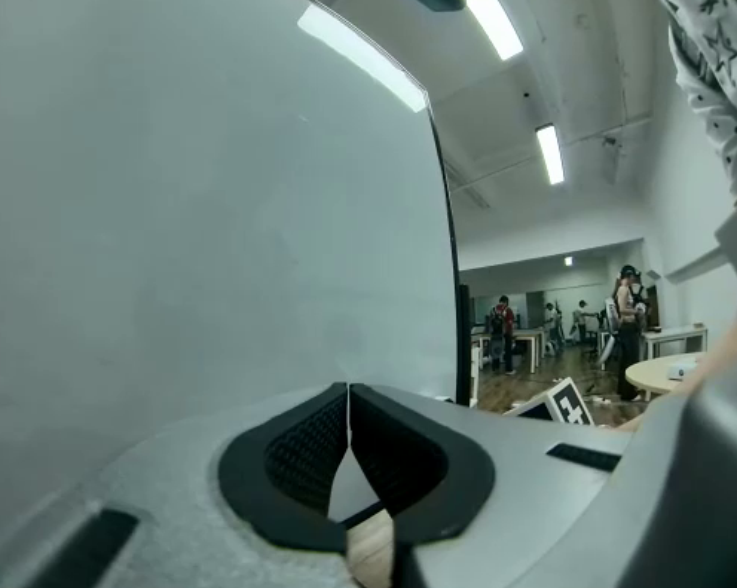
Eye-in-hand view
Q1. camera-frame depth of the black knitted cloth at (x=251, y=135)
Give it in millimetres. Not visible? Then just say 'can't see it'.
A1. can't see it

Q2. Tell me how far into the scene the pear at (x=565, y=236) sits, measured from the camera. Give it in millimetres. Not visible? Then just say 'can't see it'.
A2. can't see it

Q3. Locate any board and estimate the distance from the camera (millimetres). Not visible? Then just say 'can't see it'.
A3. (x=167, y=224), 125 millimeters

